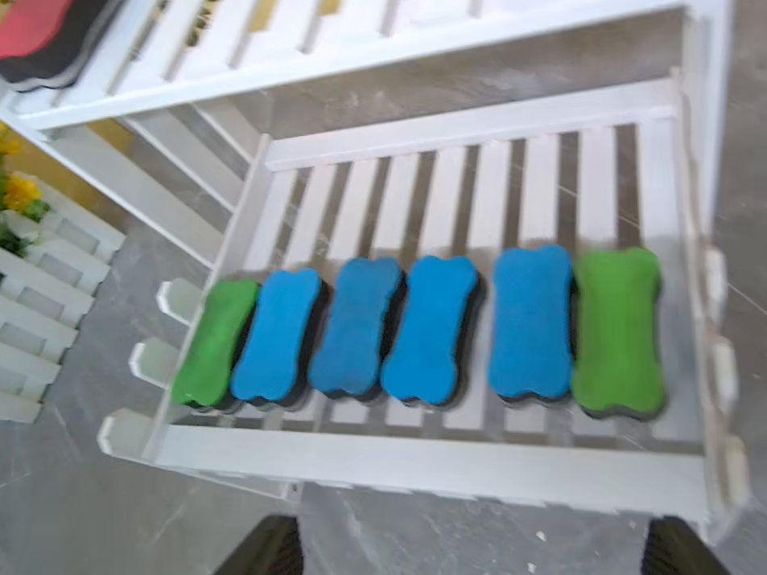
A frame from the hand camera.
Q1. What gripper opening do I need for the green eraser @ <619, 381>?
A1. 0.032 metres

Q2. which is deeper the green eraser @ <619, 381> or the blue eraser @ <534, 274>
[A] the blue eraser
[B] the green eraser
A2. [A]

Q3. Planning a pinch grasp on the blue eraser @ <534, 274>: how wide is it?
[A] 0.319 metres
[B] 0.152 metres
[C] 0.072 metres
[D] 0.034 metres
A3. [D]

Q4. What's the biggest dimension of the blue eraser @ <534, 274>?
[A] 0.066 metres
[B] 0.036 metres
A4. [A]

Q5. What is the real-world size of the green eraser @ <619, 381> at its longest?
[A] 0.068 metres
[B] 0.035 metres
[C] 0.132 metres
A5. [A]

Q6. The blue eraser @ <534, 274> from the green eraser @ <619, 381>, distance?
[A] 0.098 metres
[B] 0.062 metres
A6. [B]

